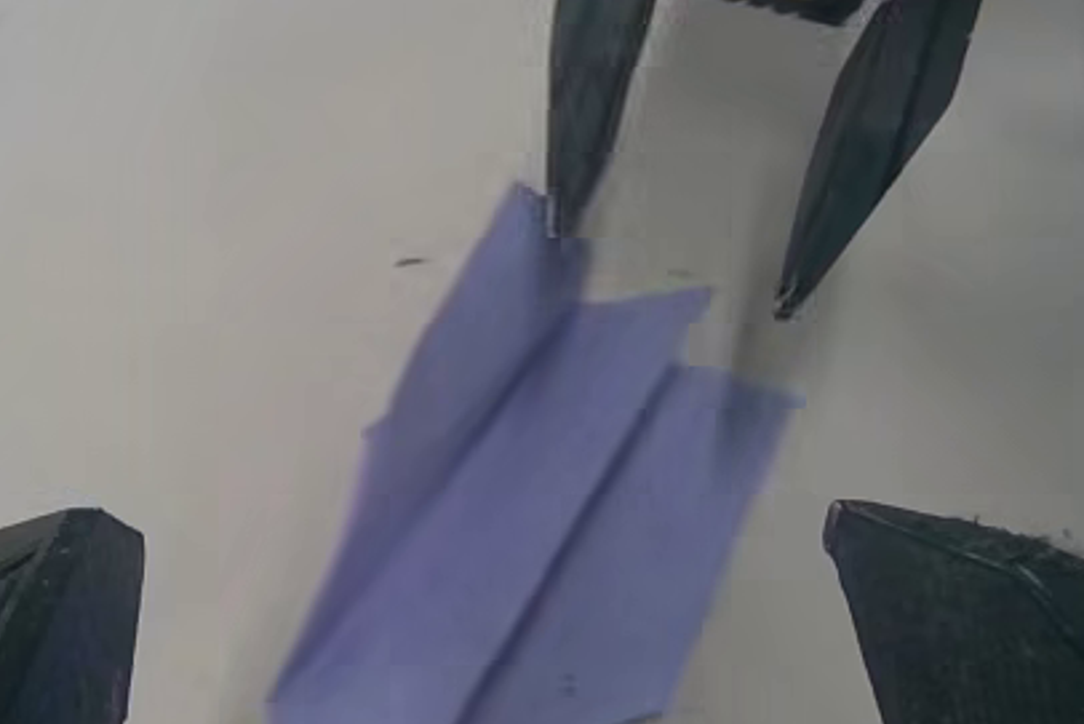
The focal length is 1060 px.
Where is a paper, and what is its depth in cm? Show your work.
Position in the image: (559, 484)
Edge pixels: (334, 561), (667, 699)
Size in pixels = sqrt((667 - 334)^2 + (699 - 561)^2) = 360 px
Physical size: about 6.9 cm
Distance from the camera = focal length * physical size / size in pixels = 1060 * 6.9 / 360 = 20.3 cm
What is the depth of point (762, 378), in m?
0.222
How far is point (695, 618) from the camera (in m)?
0.188
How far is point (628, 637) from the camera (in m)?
0.188
